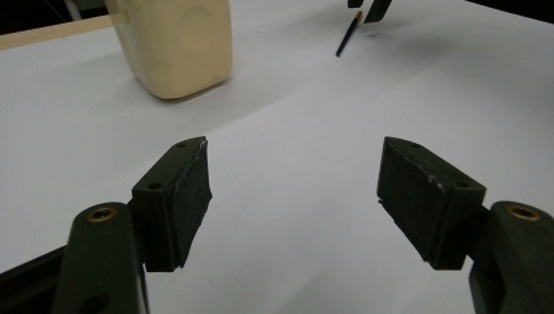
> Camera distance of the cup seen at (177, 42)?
8.6 inches
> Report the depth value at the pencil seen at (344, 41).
14.3 inches
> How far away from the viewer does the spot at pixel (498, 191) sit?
8.2 inches
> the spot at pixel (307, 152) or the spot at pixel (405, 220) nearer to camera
the spot at pixel (405, 220)
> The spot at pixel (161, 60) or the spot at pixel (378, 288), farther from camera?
the spot at pixel (161, 60)
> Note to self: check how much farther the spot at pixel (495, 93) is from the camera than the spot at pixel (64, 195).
4.6 inches
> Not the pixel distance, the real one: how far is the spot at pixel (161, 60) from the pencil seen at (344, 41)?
9.4 inches
